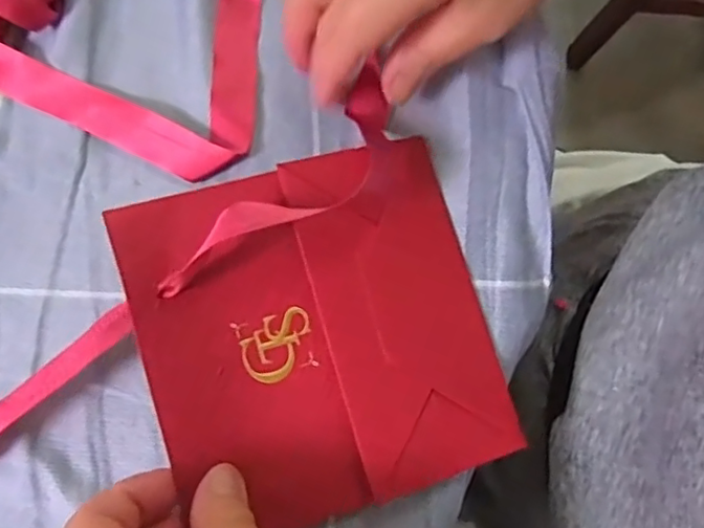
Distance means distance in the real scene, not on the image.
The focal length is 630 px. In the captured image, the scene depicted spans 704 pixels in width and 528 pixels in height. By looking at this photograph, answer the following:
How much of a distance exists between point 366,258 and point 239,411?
8.0cm

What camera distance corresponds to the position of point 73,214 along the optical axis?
27.4 centimetres

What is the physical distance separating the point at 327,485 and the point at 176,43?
20.6cm

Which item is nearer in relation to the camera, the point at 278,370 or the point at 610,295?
the point at 278,370

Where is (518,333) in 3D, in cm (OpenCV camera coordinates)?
(7.2, 3.0, 27.5)

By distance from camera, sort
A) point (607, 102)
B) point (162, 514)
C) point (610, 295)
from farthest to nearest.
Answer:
point (607, 102) > point (610, 295) > point (162, 514)

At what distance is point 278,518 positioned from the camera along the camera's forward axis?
240 millimetres

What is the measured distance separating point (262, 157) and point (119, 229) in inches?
2.83

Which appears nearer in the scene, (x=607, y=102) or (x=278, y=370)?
(x=278, y=370)

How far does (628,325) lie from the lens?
29.2cm

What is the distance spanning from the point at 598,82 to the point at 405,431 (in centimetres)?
116.8

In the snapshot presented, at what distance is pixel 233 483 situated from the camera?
9.17 inches

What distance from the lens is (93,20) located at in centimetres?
28.9

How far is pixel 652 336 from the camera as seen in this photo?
27.9 cm

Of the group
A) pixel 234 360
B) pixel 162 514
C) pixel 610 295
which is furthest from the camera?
pixel 610 295

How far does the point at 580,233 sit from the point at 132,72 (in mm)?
276

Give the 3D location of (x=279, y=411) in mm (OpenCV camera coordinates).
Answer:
(-29, 59, 250)

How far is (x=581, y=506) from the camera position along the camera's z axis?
0.905ft

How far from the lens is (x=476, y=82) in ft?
0.949

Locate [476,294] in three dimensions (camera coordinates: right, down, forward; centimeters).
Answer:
(5.4, 1.3, 27.3)

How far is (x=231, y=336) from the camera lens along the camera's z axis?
25.1 cm

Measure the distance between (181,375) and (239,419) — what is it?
0.093ft

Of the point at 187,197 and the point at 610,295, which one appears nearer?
the point at 187,197
